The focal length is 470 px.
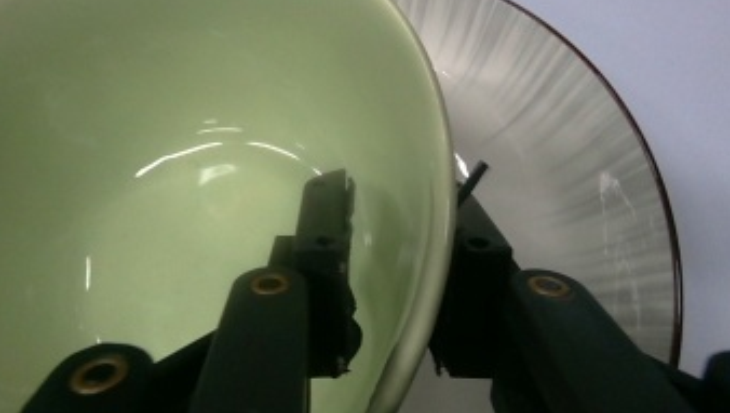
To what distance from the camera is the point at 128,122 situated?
0.162m

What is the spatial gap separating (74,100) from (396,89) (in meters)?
0.121

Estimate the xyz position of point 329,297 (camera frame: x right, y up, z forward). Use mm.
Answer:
(-6, -15, 77)

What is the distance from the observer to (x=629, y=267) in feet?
0.369

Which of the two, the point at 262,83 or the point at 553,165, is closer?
the point at 553,165

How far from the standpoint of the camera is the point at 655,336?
0.105 metres

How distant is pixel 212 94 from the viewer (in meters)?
0.159

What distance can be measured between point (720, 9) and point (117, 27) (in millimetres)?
191

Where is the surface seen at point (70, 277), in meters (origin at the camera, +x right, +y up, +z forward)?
(-0.107, -0.026, 0.163)

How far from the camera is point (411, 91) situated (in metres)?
0.088

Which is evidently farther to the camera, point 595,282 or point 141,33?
point 141,33

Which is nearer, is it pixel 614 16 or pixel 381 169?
pixel 381 169

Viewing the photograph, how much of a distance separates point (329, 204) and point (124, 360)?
46 mm

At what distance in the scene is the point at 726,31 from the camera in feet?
0.503

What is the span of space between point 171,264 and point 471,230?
0.397 feet

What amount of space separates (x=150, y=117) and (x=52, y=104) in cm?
3.1

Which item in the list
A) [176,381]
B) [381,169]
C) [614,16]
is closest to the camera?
[176,381]

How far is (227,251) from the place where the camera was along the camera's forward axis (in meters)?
0.162

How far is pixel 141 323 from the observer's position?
15.8cm

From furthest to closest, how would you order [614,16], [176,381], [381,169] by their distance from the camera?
[614,16]
[381,169]
[176,381]

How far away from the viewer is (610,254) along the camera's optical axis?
0.116 metres

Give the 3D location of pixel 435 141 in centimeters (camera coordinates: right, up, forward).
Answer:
(1.1, 1.1, 7.8)

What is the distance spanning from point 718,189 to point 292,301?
0.431ft
